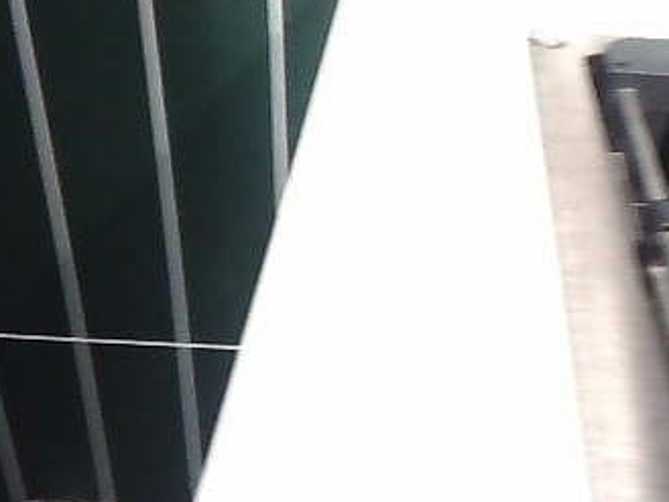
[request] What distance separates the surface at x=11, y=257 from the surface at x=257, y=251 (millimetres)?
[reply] 176 mm
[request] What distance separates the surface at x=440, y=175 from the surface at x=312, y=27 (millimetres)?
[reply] 262 mm
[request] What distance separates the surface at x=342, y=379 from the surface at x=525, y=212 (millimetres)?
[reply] 100 mm
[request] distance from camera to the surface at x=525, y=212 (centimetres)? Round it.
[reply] 30 cm
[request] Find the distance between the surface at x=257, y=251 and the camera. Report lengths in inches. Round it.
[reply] 26 in
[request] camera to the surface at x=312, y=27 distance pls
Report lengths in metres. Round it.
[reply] 0.55 m
